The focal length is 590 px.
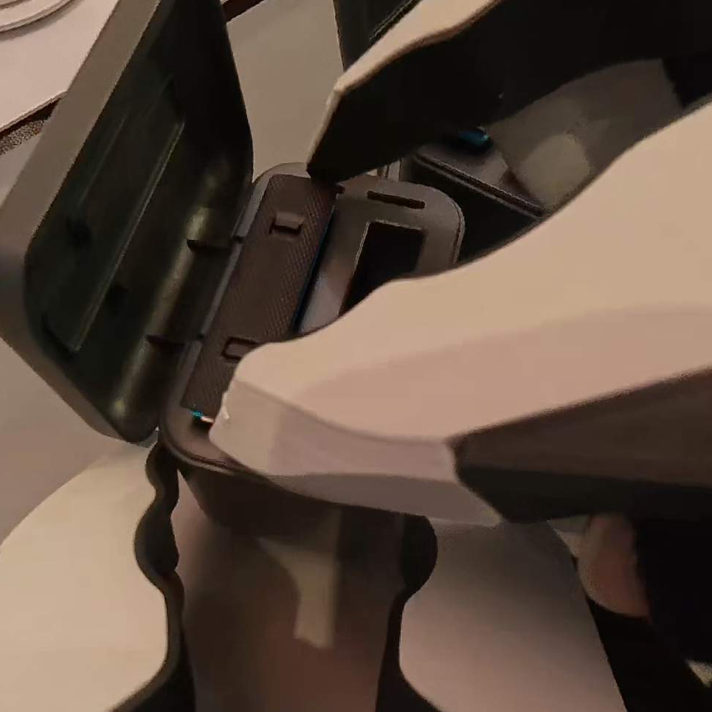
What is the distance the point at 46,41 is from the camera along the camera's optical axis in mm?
258

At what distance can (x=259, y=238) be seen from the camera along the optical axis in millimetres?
124

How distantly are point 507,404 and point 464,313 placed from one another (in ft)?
0.039

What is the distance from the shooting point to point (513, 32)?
0.098 meters

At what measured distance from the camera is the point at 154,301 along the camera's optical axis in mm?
119

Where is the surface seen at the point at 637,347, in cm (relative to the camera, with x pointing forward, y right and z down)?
(4.9, 2.1, 0.0)

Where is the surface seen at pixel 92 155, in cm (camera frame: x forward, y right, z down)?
(9.1, -3.9, -2.8)

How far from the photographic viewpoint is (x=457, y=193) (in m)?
0.147

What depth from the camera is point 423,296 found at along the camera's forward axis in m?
0.067

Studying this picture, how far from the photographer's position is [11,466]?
160mm

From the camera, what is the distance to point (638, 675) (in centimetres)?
7.1

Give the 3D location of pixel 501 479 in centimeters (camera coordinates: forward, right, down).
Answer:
(5.3, 1.3, 1.1)

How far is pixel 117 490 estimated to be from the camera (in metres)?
0.097
